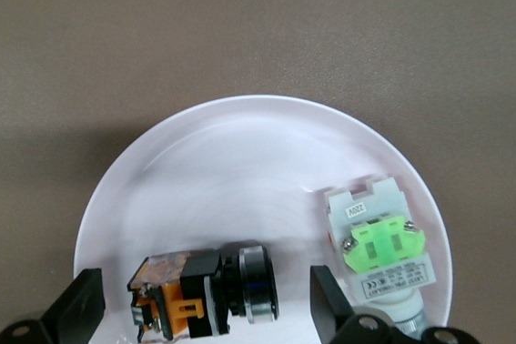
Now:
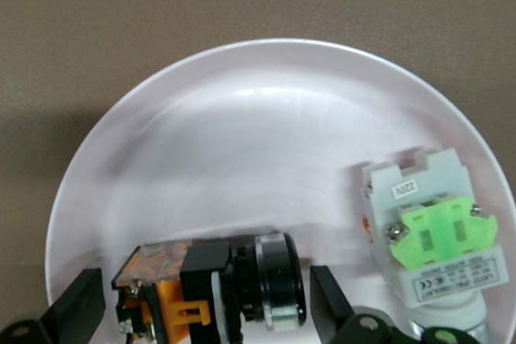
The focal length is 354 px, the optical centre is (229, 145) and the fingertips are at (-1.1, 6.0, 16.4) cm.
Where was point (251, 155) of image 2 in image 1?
[238, 182]
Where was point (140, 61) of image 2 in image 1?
[147, 108]
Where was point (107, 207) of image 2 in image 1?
[123, 225]
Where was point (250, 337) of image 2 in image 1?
[235, 328]
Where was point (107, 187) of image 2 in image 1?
[123, 210]
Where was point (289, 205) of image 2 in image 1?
[268, 222]
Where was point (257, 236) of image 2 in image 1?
[241, 248]
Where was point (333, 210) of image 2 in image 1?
[303, 226]
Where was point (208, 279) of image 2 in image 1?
[201, 282]
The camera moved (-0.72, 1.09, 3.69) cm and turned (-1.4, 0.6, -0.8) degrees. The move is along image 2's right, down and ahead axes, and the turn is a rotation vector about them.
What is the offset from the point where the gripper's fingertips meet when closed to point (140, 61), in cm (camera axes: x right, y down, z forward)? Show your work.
Match in image 1: (147, 108)
Lens distortion: small
With the camera's turn undone = (147, 108) rotated by (1.4, -0.6, 0.8) degrees = (143, 98)
Parallax in y = 98 - 61 = 37 px
Pixels from centre = 98 - 145 = -47 px
Depth = (focal length · move down - pixels from centre · move ahead) / parallax = (354 · 1.09 - (-47) · 3.69) / 37 = (385.86 - (-173.43)) / 37 = 559.29 / 37 = 15.1 cm
Right of the camera = (x - centre x) · depth / focal length = (140 - 229) · 15.1 / 354 = -3.8 cm
Down from the camera = (y - centre y) · depth / focal length = (61 - 145) · 15.1 / 354 = -3.6 cm
From the fingertips = (right, down, depth) - fingertips = (-3.8, -3.6, 15.1) - (-1.1, 6.0, 16.4) = (-2.7, -9.6, -1.3) cm
If I closed now, would that point be between the fingertips? no
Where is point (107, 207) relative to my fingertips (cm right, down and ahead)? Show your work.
Match in image 1: (123, 225)
Lens distortion: small, but the parallax is too slight for a reliable depth
Depth by eye ≈ 14.6 cm
Right of the camera = (x - centre x) · depth / focal length = (107 - 229) · 14.6 / 354 = -5.0 cm
Down from the camera = (y - centre y) · depth / focal length = (207 - 145) · 14.6 / 354 = 2.6 cm
From the fingertips = (right, down, depth) - fingertips = (-5.0, 2.6, 14.6) - (-1.1, 6.0, 16.4) = (-3.9, -3.4, -1.8) cm
If I closed now, would that point be between the fingertips? no
